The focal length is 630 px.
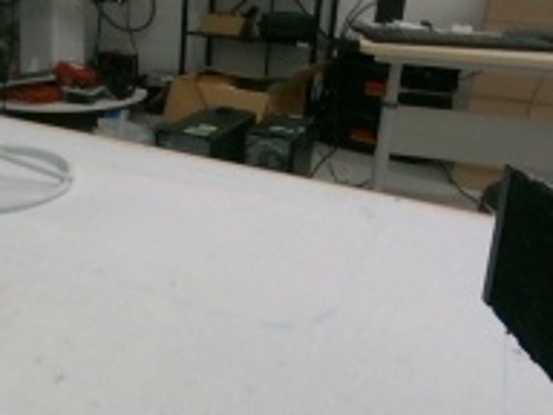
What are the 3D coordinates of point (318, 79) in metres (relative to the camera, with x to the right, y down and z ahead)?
(0.191, -0.623, 3.081)

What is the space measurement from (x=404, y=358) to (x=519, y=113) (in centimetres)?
253.2

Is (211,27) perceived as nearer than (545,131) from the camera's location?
No

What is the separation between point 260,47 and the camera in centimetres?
346.0

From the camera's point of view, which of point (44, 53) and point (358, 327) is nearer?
point (358, 327)

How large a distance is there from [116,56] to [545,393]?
3274 millimetres

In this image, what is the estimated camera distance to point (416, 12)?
3122 millimetres

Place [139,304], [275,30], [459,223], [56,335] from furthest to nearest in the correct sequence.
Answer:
[275,30] > [459,223] > [139,304] > [56,335]

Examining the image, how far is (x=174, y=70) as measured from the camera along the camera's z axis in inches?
141.82

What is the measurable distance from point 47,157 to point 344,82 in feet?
8.523

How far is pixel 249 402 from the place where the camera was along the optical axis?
23.1 centimetres

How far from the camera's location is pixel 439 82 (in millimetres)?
2770

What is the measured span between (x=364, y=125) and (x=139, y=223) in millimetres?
2711

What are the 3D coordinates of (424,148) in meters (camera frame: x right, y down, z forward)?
(0.437, -0.182, 1.984)

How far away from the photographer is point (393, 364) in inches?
10.51

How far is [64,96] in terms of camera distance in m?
2.894

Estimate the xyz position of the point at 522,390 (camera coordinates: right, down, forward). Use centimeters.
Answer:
(9.3, 7.0, 26.3)

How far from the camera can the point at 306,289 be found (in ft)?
1.038

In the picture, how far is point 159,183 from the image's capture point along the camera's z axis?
440mm

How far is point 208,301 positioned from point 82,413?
93 mm

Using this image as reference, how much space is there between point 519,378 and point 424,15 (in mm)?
3066

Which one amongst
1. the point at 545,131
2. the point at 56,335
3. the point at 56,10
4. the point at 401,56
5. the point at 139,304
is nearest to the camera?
the point at 56,335

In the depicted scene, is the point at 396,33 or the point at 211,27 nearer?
the point at 396,33
